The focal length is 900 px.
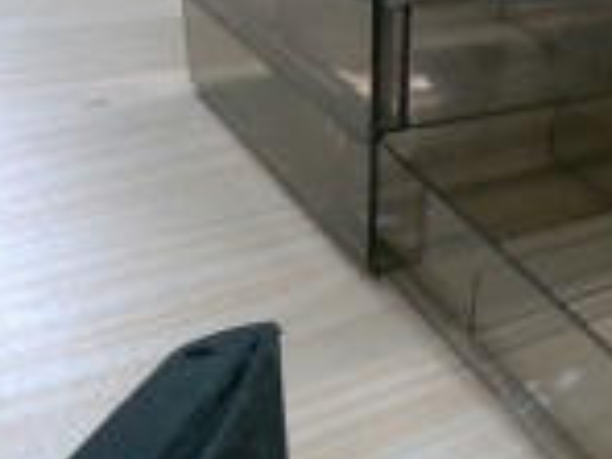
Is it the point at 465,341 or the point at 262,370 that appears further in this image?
the point at 465,341

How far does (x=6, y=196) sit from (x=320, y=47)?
99 millimetres

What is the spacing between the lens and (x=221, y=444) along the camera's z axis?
0.255ft

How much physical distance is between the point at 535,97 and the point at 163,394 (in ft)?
0.538

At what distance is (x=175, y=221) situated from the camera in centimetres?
25.5

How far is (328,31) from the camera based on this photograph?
0.218 metres

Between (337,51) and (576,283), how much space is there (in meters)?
0.083

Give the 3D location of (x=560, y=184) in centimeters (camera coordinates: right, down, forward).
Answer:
(7.7, -1.4, 26.7)

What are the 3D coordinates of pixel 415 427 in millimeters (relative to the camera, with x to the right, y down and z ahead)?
(23, 42, 185)

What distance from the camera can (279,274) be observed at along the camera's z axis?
0.765ft

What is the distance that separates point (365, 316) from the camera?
218mm

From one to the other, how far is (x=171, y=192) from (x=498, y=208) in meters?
0.092

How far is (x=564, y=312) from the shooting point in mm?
165

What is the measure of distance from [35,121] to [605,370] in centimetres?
20.9

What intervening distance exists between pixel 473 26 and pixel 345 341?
0.078 m

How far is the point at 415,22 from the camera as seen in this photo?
199 millimetres

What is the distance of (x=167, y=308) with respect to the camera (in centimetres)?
22.2

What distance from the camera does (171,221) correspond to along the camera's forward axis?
10.03 inches

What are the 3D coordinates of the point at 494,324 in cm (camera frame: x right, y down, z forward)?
(4.0, 2.0, 18.9)
